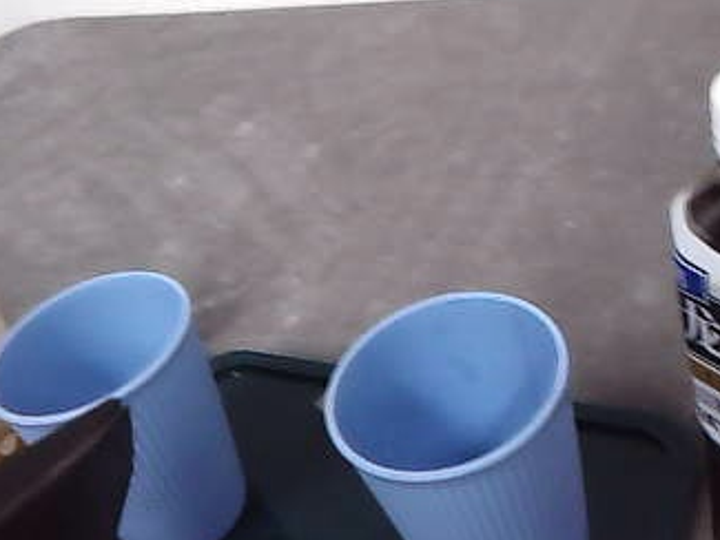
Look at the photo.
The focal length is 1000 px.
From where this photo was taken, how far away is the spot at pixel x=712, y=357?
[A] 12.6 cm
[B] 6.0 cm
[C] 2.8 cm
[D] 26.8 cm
D
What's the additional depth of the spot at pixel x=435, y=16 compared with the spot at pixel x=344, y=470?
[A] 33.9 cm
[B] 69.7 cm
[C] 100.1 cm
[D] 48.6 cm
A
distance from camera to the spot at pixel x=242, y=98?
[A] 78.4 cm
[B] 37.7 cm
A
